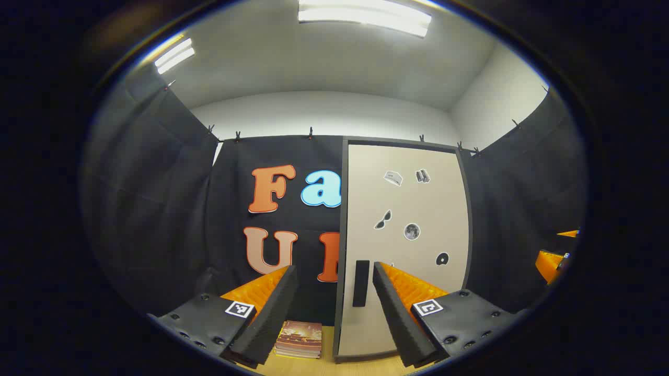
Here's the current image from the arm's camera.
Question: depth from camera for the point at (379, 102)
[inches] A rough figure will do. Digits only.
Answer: 69

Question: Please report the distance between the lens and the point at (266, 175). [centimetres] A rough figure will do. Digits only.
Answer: 93

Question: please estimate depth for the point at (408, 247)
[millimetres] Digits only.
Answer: 347

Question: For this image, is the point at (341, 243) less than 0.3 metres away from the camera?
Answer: no

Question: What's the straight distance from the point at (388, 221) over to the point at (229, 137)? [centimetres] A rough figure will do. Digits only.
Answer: 126

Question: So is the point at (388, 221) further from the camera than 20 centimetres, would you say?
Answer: yes

